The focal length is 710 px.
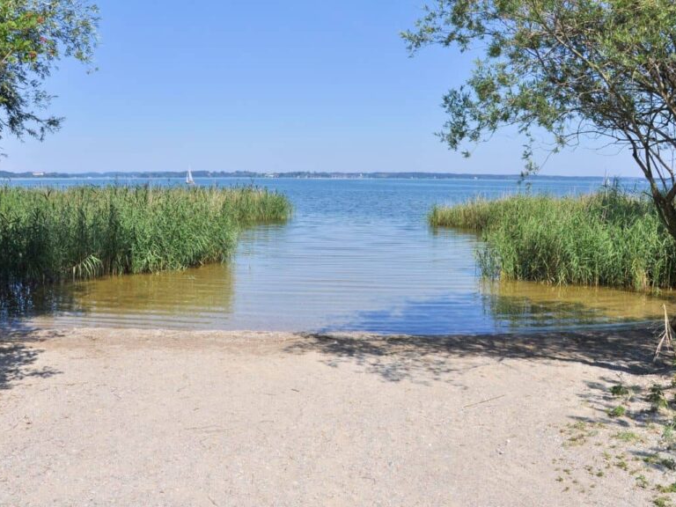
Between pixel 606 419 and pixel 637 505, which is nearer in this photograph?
pixel 637 505

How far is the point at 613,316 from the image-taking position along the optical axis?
11855 millimetres

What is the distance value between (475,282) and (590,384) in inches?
362

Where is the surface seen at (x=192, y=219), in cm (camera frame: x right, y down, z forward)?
(-376, -87, 1827)

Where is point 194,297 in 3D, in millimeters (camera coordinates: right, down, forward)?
(-2859, 867, 14064)

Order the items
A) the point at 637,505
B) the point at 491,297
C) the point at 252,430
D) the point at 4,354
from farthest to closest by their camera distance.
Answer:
the point at 491,297
the point at 4,354
the point at 252,430
the point at 637,505

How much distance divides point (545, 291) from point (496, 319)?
3.23 m

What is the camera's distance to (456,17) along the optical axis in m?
7.15

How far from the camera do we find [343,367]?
7648 millimetres

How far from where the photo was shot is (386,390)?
6763mm

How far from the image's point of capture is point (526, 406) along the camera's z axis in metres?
6.22

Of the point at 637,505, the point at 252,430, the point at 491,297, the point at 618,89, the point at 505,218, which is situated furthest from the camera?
the point at 505,218

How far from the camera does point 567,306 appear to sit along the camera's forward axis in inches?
503

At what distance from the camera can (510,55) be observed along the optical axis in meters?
6.94

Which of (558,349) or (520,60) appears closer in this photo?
(520,60)

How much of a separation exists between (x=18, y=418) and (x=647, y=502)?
480cm

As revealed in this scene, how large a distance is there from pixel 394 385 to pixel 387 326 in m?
4.33

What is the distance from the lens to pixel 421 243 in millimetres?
25563

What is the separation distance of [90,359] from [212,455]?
341cm

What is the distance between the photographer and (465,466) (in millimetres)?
4888

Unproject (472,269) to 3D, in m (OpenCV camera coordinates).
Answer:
(3.45, 0.42, 18.06)

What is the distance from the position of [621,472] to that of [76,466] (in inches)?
146

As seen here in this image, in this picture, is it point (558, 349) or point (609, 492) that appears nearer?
point (609, 492)
